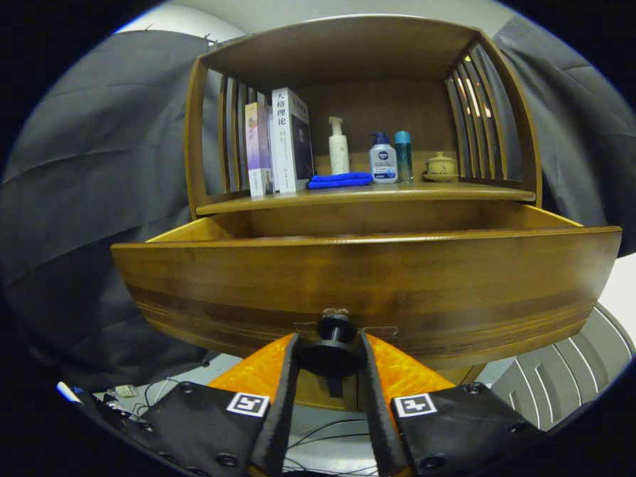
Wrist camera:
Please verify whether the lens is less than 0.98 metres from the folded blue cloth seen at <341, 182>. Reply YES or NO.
YES
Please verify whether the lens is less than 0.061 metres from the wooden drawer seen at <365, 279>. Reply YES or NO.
NO
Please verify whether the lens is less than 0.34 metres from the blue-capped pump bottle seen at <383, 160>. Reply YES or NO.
NO
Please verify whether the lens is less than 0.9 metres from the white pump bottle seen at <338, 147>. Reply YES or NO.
YES
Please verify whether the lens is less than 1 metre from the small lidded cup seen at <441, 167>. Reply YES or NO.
YES
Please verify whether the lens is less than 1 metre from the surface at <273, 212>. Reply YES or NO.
YES
